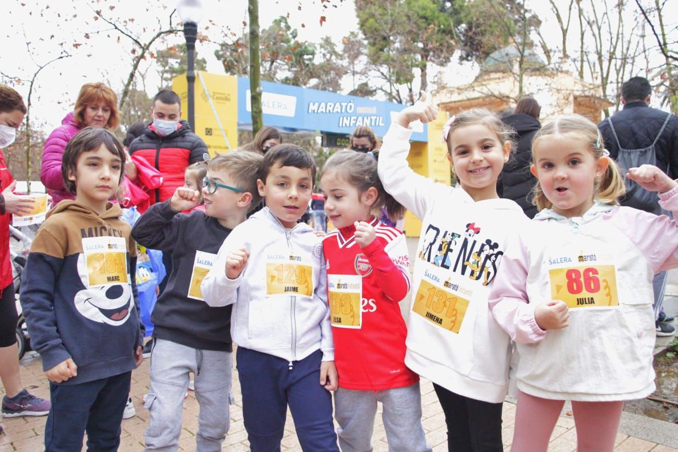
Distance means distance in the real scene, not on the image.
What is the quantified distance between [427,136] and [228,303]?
1393 centimetres

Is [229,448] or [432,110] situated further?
[229,448]

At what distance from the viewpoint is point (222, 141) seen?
33.2ft

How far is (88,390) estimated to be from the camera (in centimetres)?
224

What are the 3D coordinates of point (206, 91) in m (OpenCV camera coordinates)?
(-2.38, -2.41, 9.85)

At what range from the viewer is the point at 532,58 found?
20.3 m

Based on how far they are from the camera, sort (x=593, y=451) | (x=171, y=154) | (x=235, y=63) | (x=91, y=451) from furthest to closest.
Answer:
(x=235, y=63), (x=171, y=154), (x=91, y=451), (x=593, y=451)

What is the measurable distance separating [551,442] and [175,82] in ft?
28.4

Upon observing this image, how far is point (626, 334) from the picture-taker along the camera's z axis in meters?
1.86

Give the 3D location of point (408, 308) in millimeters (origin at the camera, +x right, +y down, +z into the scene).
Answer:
(302, 359, 2377)

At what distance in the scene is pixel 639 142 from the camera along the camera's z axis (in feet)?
15.3

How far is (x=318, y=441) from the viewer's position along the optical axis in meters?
2.18

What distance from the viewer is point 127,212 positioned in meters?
4.24

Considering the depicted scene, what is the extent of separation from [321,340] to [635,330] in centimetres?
122

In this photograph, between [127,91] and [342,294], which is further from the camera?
[127,91]

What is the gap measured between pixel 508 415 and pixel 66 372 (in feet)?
8.75

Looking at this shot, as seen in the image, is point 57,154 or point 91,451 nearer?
point 91,451

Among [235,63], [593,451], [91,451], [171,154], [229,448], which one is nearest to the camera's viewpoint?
[593,451]

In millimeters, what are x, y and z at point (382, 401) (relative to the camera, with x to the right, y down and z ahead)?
(181, 733, 2284)

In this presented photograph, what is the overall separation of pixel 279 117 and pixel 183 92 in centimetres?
268

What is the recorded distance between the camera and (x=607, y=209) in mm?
2000

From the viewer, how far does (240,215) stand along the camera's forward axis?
8.72 ft

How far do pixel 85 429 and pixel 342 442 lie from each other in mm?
1104
